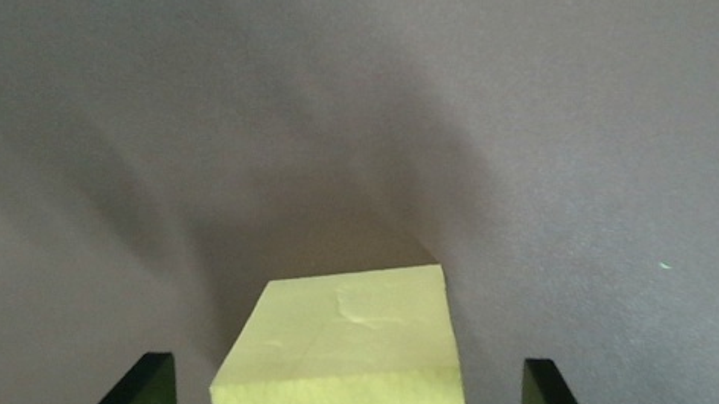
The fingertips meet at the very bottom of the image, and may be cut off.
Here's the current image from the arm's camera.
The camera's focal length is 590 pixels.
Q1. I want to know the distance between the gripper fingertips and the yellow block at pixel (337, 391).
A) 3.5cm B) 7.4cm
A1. A

